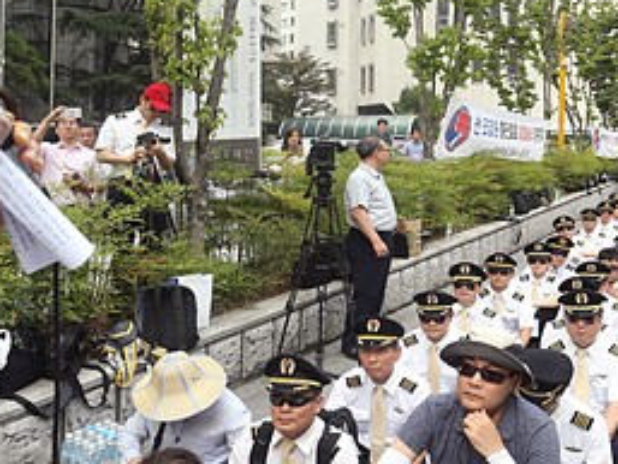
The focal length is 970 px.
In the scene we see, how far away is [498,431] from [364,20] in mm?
62298

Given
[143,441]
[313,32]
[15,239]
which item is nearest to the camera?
[15,239]

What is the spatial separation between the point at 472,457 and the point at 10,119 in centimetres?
336

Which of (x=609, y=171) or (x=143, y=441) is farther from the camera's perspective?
(x=609, y=171)

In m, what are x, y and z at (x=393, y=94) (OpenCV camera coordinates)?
(5.32, -8.64, 61.60)

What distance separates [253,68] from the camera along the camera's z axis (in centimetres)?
1143

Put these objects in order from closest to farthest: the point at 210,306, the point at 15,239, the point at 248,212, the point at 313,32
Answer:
1. the point at 15,239
2. the point at 210,306
3. the point at 248,212
4. the point at 313,32

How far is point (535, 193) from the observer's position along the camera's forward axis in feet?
65.6

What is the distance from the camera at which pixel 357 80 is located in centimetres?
6516

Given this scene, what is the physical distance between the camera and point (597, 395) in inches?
244

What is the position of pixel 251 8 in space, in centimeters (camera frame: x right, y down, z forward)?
(-66, -254, 1113)

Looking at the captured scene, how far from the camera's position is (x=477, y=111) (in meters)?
16.5

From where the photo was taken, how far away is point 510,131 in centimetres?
1824

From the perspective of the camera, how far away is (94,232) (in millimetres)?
6804

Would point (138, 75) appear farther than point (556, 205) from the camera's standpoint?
Yes

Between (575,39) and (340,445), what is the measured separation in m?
34.2

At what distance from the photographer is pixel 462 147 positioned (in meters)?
16.6

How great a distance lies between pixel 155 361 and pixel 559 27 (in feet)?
102

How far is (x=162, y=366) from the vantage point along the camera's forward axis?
17.0ft

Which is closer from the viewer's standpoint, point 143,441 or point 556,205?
point 143,441

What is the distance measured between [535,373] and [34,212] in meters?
4.39

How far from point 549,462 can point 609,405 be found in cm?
209

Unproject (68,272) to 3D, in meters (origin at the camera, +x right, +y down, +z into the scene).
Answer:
(-1.54, 0.26, 6.21)
